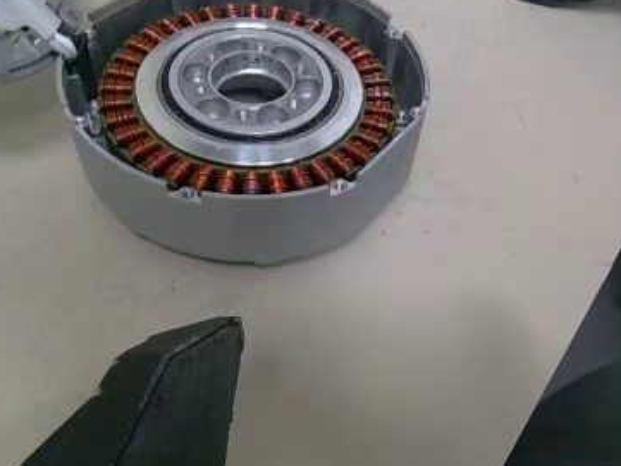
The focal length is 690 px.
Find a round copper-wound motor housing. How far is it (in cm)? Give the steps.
Pixel: (245, 102)
Edge pixels: (60, 65), (411, 157)
Apparent span = sqrt((411 - 60)^2 + (157 - 65)^2) = 363 px
Actual span ≈ 8.8 cm
Depth = focal length * actual span / apparent span = 690 * 8.8 / 363 = 16.7 cm
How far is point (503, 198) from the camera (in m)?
0.195
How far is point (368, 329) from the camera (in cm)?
16.2
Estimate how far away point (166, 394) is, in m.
0.075
